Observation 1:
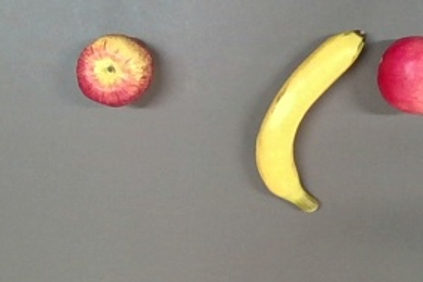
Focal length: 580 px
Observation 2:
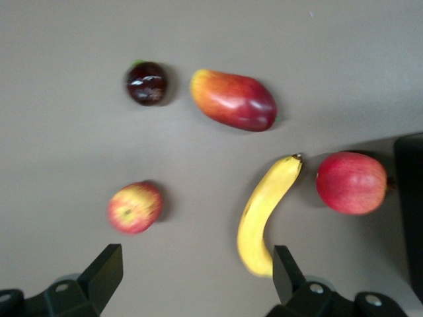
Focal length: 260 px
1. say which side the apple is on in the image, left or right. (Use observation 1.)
left
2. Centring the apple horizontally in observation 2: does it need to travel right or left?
right
